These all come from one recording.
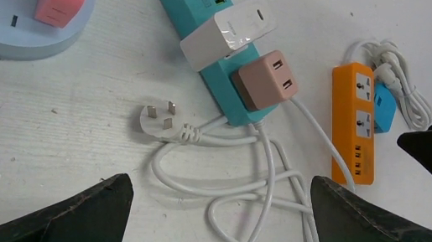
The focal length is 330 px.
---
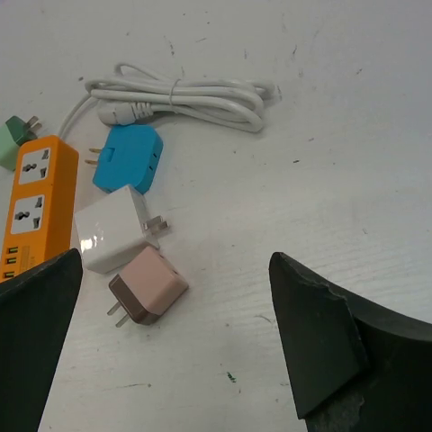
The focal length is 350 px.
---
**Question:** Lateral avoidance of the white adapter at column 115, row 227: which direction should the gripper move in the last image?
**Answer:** right

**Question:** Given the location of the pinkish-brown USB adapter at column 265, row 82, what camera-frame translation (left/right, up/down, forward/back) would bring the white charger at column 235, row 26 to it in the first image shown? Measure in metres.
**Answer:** right 0.025 m, then down 0.033 m, then forward 0.037 m

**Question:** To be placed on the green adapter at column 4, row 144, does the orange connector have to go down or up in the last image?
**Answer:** up

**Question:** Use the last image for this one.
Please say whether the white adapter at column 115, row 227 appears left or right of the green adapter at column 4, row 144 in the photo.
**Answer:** right

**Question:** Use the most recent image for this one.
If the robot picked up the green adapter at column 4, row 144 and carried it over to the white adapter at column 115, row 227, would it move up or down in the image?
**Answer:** down

